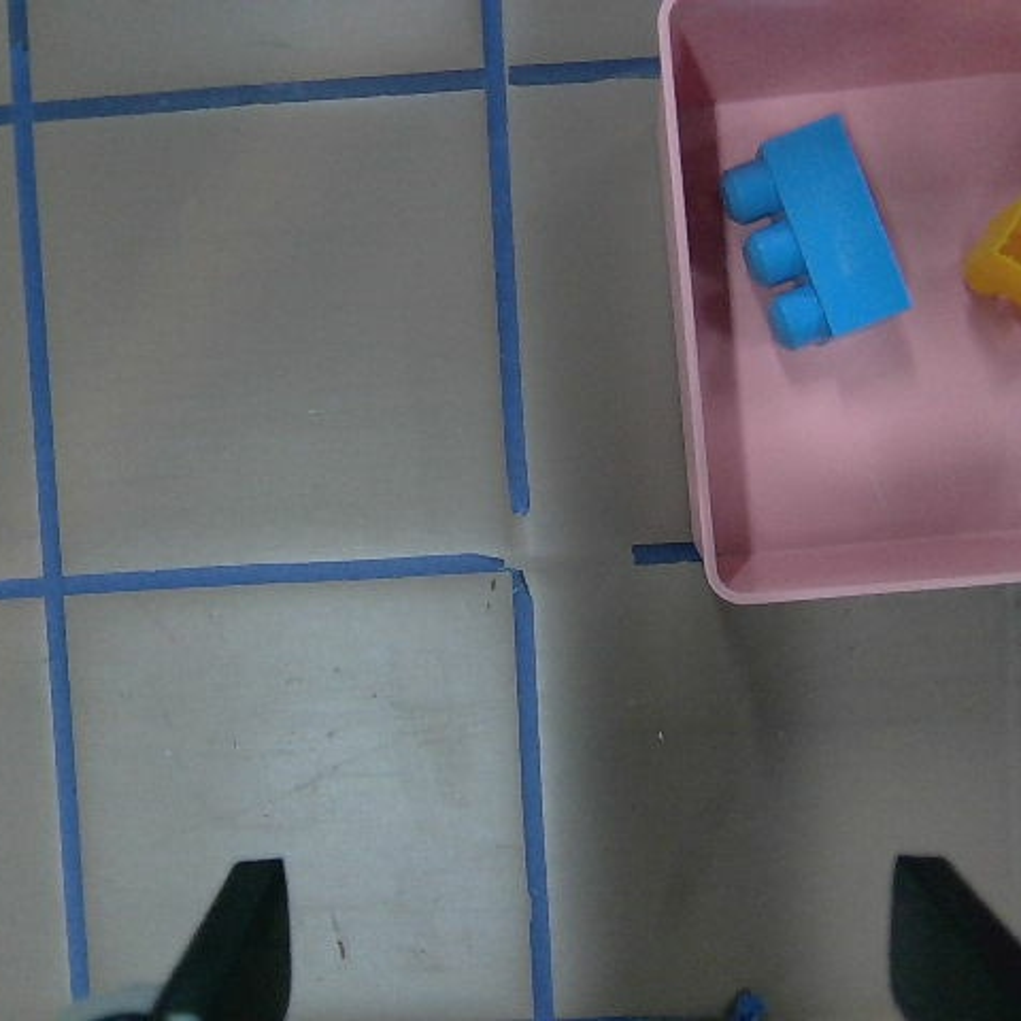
Q1. Please estimate the real-world length of the blue block at (x=826, y=245), taking its longest visible dimension. Answer in a sentence.
A1. It's 93 mm long.

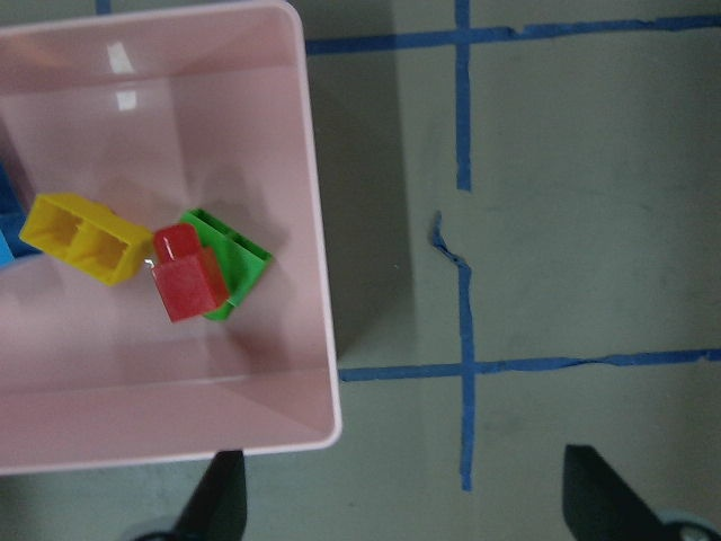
Q2. Please estimate the real-world length of the red block at (x=186, y=273), taking its longest visible dimension. Answer in a sentence.
A2. It's 58 mm long.

